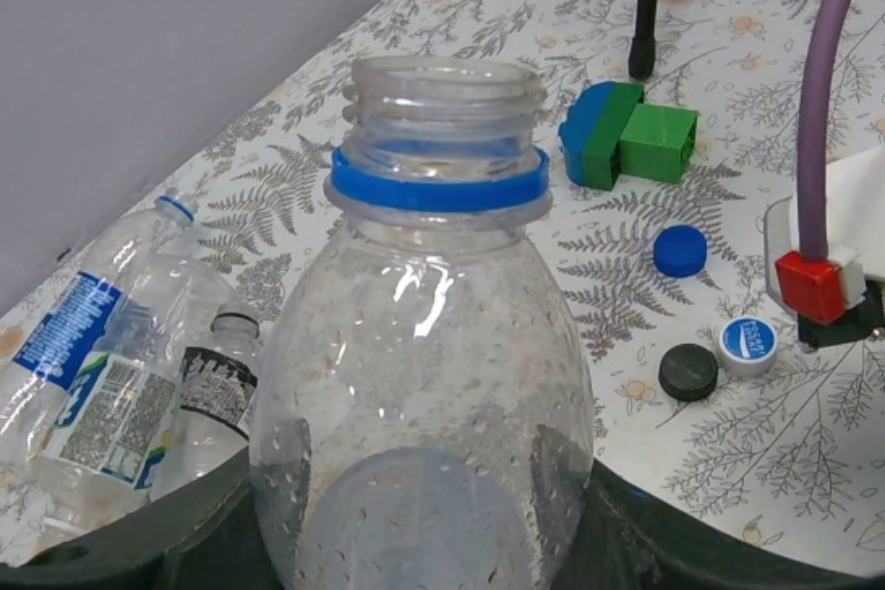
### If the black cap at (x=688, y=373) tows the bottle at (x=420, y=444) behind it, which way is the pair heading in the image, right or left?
right

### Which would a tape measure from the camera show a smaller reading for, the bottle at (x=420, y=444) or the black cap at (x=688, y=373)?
the bottle

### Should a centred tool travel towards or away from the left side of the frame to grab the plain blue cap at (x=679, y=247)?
away from

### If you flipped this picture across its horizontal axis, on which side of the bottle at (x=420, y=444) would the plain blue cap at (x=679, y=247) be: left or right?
right

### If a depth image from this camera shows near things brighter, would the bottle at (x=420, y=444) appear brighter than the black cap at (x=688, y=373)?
yes

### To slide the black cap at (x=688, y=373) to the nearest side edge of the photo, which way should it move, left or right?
right

